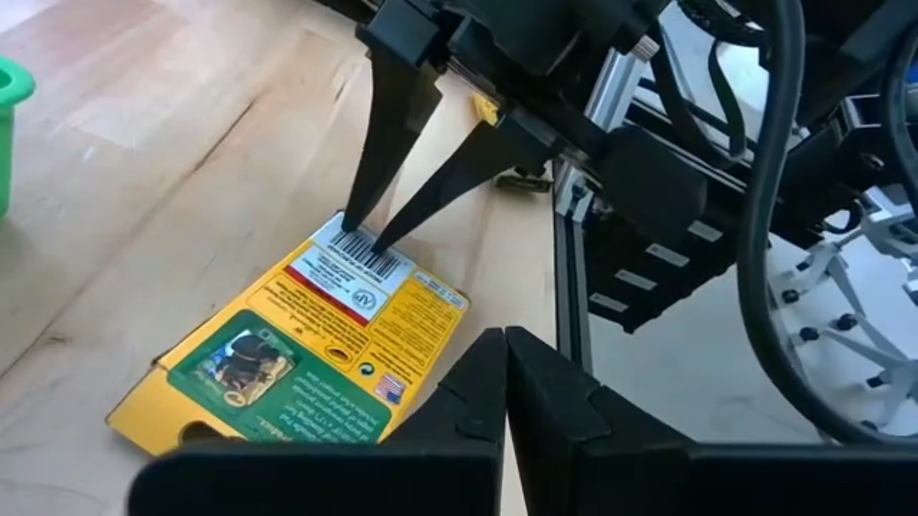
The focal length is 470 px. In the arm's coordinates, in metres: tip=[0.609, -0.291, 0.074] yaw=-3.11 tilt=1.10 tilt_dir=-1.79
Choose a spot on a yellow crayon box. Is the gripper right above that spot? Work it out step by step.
Yellow crayon box: at (304, 366)
Going straight down, the gripper lands at: (390, 448)
Offset right in the picture ≈ -0.036 m
Offset up in the picture ≈ 0.021 m
Picture right, in the arm's axes = (cos(yaw), sin(yaw)) = (cos(-3.11), sin(-3.11)) = (-1.000, -0.032)
Picture up, in the arm's axes = (-sin(yaw), cos(yaw)) = (0.032, -1.000)
Move = offset right * picture right + offset up * picture up = -0.036 * (-1.000, -0.032) + 0.021 * (0.032, -1.000) = (0.037, -0.020) m
New position = tip + move = (0.609, -0.291) + (0.037, -0.020) = (0.646, -0.311) m
Length of the move = sqrt(0.037^2 + (-0.020)^2) = 0.042 m
Lined up (within 0.02 m)? 0.042 >= 0.02, so no
